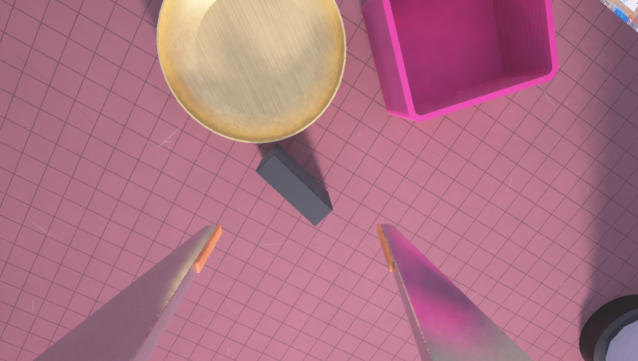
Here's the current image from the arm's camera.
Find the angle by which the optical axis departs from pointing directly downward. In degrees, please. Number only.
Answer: 15
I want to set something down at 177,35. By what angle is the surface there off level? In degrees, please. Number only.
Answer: 42
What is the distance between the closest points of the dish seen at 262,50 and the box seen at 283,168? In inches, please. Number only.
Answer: 0.2
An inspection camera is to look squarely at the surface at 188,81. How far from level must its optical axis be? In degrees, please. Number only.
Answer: 51
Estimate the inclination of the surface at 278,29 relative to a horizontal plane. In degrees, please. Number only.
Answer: 0
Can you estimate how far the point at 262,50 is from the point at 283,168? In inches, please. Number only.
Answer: 3.5
